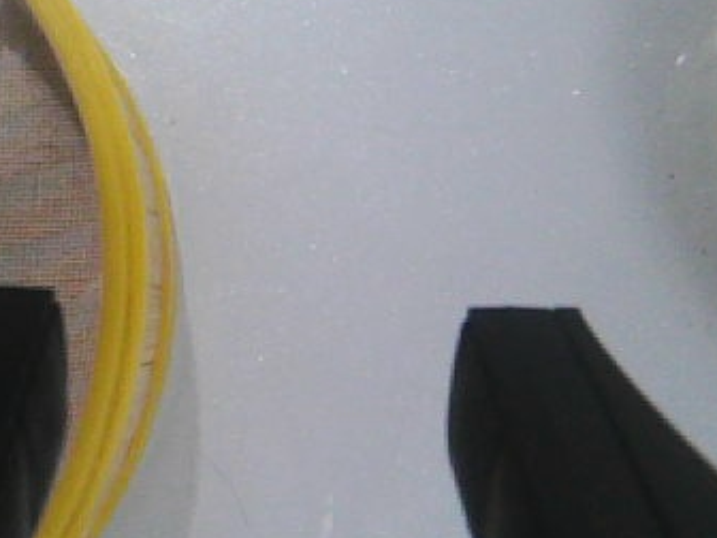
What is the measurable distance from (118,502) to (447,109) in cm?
13.2

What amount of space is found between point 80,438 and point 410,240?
0.348 ft

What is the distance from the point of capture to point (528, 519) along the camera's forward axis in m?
0.089

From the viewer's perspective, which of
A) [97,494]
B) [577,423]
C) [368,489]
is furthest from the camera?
[368,489]

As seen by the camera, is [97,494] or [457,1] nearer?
[97,494]

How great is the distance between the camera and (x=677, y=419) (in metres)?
0.281

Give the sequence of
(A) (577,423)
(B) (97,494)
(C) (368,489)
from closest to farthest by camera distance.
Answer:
1. (A) (577,423)
2. (B) (97,494)
3. (C) (368,489)

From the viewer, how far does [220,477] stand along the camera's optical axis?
271mm

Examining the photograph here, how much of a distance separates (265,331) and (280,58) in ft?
0.241

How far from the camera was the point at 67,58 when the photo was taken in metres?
0.210

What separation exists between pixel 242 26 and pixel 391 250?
73 millimetres

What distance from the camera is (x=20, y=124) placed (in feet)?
0.809

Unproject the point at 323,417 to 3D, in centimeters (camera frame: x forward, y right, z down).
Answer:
(27.4, -0.9, 3.7)

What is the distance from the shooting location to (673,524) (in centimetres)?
8.3

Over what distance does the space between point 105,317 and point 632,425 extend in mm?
139

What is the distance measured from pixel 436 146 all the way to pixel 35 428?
0.196 metres

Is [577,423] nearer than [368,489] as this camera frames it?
Yes

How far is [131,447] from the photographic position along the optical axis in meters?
0.260

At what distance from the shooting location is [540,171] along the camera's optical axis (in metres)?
0.283

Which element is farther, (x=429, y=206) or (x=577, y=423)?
(x=429, y=206)

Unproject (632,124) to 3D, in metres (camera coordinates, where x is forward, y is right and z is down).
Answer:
(0.286, 0.073, -0.039)

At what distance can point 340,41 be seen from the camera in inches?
11.11

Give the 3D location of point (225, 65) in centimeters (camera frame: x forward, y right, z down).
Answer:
(27.9, -3.6, -5.5)
